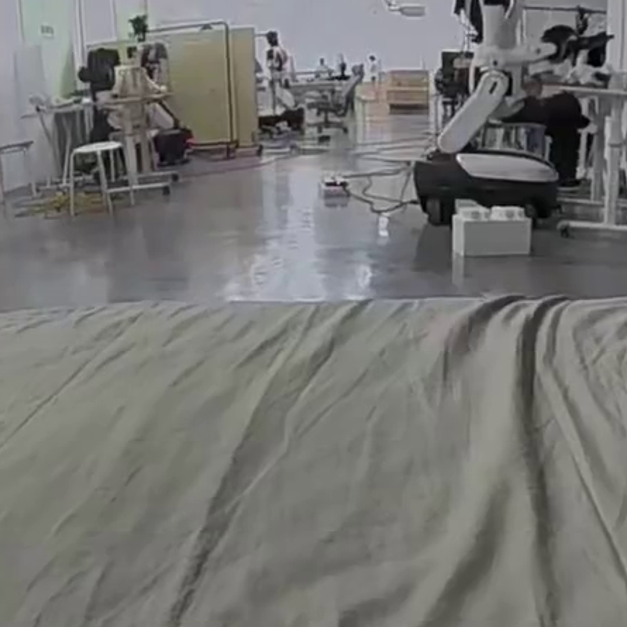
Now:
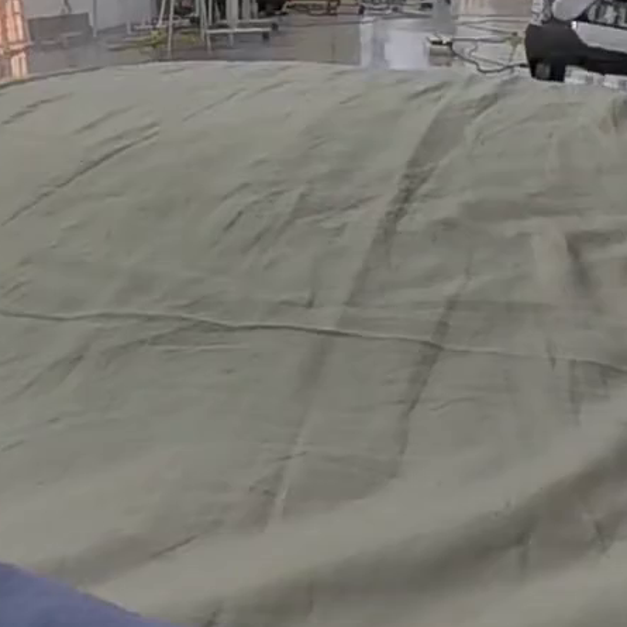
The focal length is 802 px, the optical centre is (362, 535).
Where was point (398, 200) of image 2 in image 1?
[189, 576]
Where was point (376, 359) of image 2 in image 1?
out of view
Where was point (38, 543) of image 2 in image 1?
out of view
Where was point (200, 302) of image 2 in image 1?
out of view
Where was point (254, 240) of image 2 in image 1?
out of view
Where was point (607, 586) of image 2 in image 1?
out of view
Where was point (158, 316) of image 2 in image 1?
out of view
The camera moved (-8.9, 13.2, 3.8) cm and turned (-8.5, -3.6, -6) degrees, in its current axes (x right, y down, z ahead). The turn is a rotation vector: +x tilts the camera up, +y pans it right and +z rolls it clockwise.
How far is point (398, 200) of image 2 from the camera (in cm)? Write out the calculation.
In image 1: (189, 576)
Lens distortion: too large to triangulate
Depth by eye ≈ 42.1 cm
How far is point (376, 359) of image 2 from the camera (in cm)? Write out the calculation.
In image 1: out of view, so can't triangulate
Depth by eye ≈ 28.0 cm
